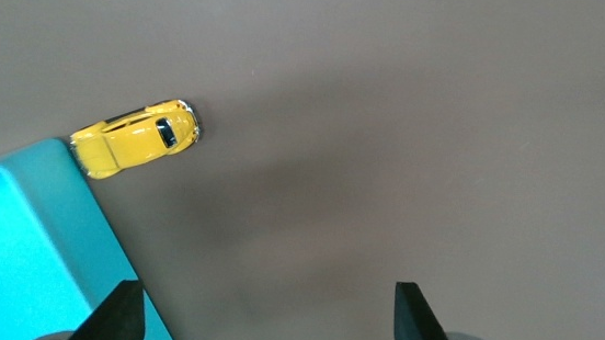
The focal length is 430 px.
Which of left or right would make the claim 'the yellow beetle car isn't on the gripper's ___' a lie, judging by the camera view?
left
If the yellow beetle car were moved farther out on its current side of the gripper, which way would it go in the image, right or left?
left
